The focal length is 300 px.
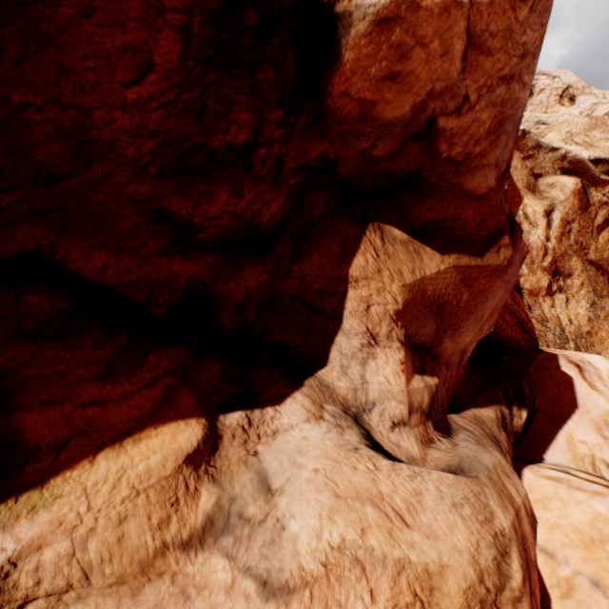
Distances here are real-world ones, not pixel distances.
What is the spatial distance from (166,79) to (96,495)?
3402 mm

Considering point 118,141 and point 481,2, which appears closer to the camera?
point 118,141

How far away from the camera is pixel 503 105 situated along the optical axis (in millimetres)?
4191

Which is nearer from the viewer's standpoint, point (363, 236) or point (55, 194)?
point (55, 194)

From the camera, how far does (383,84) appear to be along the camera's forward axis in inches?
124

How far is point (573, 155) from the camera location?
12398 mm

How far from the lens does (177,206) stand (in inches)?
120

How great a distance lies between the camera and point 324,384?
302cm

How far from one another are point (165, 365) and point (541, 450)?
8564 millimetres

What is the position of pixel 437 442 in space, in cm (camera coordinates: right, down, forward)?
(146, 151, 335)

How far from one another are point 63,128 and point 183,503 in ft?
10.5

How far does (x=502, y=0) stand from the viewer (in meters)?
3.57

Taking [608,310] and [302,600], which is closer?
[302,600]

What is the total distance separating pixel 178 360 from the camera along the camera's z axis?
253 centimetres

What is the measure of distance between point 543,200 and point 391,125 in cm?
1297

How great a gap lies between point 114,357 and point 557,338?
51.8 ft

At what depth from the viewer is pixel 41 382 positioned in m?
2.20

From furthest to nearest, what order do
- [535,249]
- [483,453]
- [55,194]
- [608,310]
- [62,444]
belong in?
1. [608,310]
2. [535,249]
3. [483,453]
4. [55,194]
5. [62,444]

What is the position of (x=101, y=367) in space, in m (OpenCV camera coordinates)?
(-1.55, 0.48, 2.33)

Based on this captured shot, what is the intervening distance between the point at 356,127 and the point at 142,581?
435 centimetres

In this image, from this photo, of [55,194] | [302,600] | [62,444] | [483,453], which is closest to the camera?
[302,600]

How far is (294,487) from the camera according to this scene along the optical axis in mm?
2303

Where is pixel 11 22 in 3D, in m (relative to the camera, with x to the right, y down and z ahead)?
(-2.24, -2.16, 2.33)
